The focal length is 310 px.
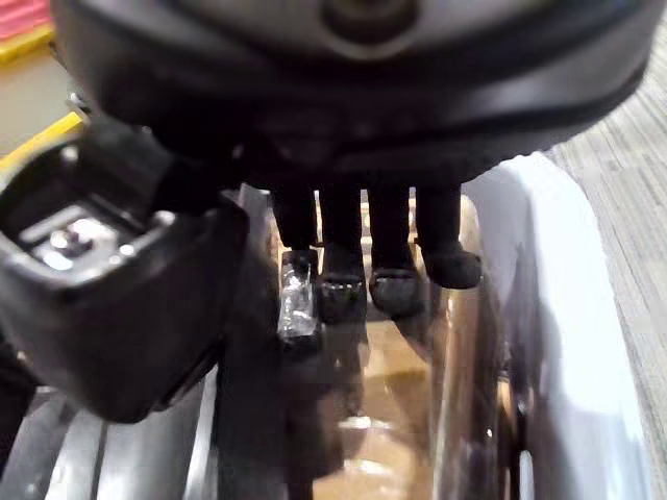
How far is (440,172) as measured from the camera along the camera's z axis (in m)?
0.07

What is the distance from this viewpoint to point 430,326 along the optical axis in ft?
0.39

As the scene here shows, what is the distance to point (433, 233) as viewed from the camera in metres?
0.12

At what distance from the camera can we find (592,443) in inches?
3.40

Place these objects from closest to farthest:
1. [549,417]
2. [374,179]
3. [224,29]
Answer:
[224,29], [374,179], [549,417]

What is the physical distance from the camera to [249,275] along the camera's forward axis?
0.419 ft

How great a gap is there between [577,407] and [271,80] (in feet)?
0.38

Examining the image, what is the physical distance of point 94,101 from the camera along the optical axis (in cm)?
5.2

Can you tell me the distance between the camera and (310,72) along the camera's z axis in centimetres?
4.5

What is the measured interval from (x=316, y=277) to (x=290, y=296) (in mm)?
12

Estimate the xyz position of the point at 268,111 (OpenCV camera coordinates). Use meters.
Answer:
(-0.012, -0.023, 0.050)

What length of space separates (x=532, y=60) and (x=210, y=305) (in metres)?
0.07

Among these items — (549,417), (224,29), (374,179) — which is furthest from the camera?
(549,417)

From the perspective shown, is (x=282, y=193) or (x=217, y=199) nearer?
(x=217, y=199)

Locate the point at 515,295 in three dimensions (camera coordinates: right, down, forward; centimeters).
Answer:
(7.6, 1.7, 13.8)

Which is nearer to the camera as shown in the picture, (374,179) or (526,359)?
(374,179)

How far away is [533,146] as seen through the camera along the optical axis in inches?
2.31

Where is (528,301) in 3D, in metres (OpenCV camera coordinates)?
(0.075, 0.018, 0.126)

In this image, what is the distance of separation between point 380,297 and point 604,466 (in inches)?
3.04

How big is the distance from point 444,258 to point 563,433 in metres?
0.06

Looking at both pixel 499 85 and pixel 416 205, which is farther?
pixel 416 205

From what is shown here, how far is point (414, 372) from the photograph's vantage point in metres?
0.12

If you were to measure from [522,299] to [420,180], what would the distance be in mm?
92
